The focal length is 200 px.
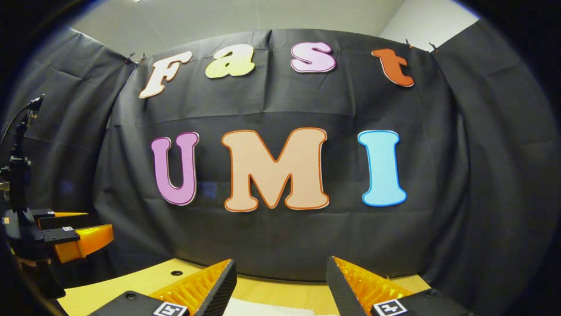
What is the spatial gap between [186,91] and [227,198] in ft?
1.569

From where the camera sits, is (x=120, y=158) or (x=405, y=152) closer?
(x=405, y=152)

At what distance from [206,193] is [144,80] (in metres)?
0.701

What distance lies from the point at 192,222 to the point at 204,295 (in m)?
0.615

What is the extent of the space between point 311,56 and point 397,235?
2.323 feet

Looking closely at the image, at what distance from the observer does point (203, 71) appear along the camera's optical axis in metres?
0.613

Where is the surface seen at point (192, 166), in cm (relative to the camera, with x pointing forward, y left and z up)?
(58.7, 29.5, -2.4)

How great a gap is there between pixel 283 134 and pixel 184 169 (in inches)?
14.10

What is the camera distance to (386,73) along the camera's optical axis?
0.507 m

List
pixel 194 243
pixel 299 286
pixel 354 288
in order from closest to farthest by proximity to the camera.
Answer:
pixel 354 288
pixel 299 286
pixel 194 243

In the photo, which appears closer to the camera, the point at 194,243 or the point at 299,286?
the point at 299,286

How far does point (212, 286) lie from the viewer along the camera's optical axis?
8.6 centimetres

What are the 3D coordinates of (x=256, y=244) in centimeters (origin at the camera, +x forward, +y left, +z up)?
(55.9, 8.0, -31.6)

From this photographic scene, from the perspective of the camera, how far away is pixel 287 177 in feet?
1.717

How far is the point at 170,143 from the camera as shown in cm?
60.6

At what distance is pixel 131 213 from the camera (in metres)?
0.654

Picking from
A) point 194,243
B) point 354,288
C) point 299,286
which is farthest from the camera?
point 194,243

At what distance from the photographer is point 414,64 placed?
0.502 meters

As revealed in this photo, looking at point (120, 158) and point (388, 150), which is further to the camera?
point (120, 158)

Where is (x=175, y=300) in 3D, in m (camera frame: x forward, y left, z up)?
(0.063, 0.058, -0.085)

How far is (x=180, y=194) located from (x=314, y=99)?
22.22 inches

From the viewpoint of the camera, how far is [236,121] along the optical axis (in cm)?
55.8

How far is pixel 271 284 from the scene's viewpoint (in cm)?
48.3
